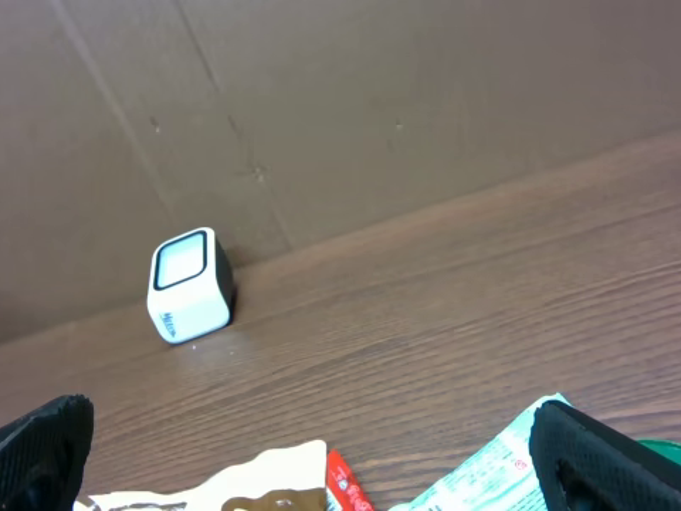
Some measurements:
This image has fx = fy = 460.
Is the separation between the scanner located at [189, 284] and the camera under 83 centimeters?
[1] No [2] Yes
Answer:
2
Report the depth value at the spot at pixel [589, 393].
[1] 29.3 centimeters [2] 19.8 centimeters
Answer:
1
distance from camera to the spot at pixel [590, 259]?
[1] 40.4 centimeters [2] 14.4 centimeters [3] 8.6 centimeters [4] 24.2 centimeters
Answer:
1
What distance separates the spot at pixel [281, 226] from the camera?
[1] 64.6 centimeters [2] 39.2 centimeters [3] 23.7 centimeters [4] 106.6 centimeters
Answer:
1
